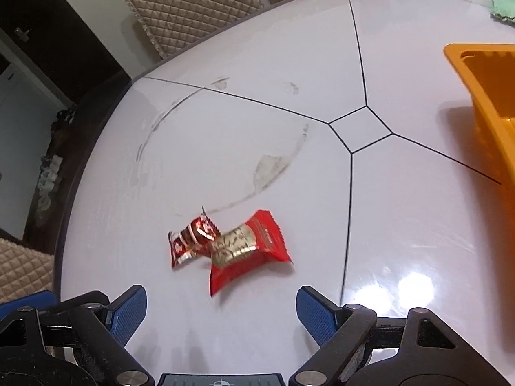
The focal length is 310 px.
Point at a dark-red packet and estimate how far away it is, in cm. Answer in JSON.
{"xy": [254, 243], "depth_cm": 20.4}
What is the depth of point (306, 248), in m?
0.218
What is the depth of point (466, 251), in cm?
15.9
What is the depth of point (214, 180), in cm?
29.4
